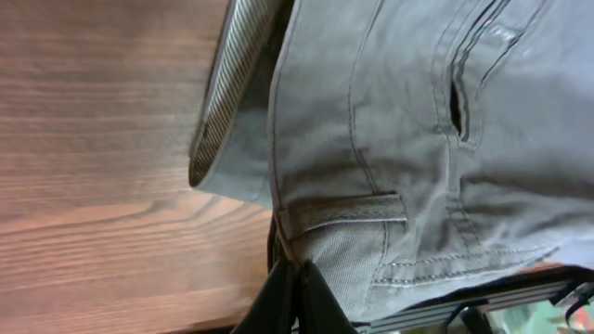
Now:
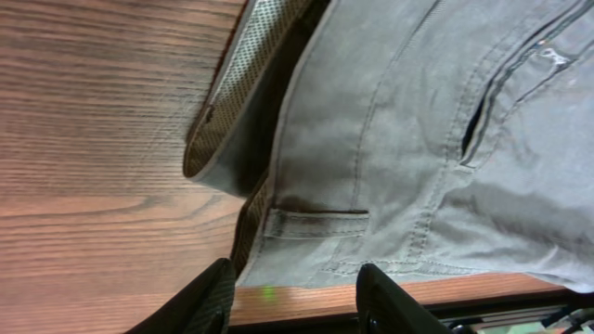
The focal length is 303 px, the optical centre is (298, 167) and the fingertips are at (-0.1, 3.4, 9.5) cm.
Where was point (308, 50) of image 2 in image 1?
[278, 67]
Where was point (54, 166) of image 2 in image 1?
[70, 180]
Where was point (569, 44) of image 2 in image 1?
[513, 19]
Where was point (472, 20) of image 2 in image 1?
[415, 13]
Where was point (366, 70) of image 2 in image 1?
[334, 76]
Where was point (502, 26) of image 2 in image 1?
[444, 13]
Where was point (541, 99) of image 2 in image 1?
[503, 73]
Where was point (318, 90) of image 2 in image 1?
[297, 101]
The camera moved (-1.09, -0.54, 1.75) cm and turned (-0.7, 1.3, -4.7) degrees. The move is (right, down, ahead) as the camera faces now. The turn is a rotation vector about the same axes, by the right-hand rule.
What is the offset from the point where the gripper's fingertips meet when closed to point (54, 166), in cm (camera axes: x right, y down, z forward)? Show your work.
Match in image 1: (70, 180)
Lens distortion: small
Without the rotation = (70, 180) rotated by (0.7, -1.3, 4.7) degrees = (59, 157)
Parallax in y = 157 - 166 = -9 px, too small to triangulate
Estimated depth ≈ 15.5 cm
Right of the camera ≈ -12.7 cm
Down from the camera ≈ -0.1 cm
Offset = (right, down, depth) - fingertips = (-12.7, -0.1, 15.5) - (-0.1, 3.4, 9.5) = (-12.6, -3.5, 6.0) cm
Between the fingers? no
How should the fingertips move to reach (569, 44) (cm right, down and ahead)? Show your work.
Match in image 1: (513, 19)
Lens distortion: small
Without the rotation = (513, 19) rotated by (0.7, -1.3, 4.7) degrees = (515, 35)
Parallax in x = 515 - 569 = -54 px
Pixels from centre = 515 - 298 = 217 px
Depth = (focal length · move right - pixels from centre · move ahead) / parallax = (303 · (-1.09) - 217 · 1.75) / (-54) = (-330.27 - 379.75) / (-54) = -710.02 / (-54) = 13.1 cm
Right of the camera ≈ 11.9 cm
Down from the camera ≈ -5.4 cm
Offset = (right, down, depth) - fingertips = (11.9, -5.4, 13.1) - (-0.1, 3.4, 9.5) = (12.0, -8.8, 3.6) cm
Between the fingers? no
